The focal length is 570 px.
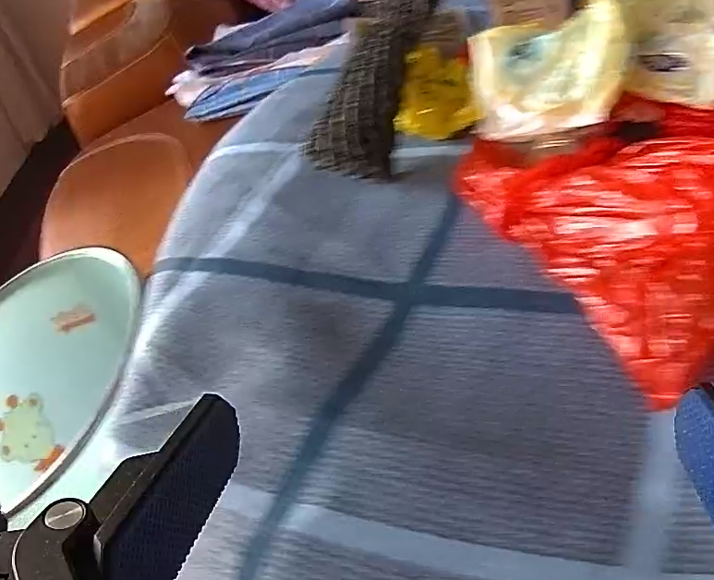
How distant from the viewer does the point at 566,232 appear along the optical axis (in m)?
0.202

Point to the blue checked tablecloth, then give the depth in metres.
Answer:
[642, 463], 0.145 metres

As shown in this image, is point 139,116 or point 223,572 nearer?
point 223,572

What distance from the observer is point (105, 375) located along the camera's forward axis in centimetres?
42.7

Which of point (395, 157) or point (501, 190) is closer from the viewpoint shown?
point (501, 190)

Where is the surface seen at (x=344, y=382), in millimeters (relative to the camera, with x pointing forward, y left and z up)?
(201, 5, -33)

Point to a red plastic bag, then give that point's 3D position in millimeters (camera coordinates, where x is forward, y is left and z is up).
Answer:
[655,232], at (171, -99, 18)

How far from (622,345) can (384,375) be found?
3.23 inches

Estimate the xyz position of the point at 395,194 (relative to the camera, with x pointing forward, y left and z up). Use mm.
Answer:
(283, -19, 48)

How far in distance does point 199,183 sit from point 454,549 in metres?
0.278

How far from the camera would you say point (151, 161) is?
3.265ft

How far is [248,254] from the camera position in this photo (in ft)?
0.895

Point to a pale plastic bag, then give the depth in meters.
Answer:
(550, 66), 0.210 meters

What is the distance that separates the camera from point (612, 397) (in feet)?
0.545

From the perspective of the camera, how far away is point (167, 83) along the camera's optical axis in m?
1.189

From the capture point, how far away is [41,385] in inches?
16.05

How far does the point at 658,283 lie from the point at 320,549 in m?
0.133

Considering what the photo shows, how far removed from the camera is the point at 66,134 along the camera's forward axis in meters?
2.479

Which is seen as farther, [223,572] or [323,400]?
[323,400]

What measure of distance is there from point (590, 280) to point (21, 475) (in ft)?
1.428

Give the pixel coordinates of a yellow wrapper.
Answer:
(428, 92)
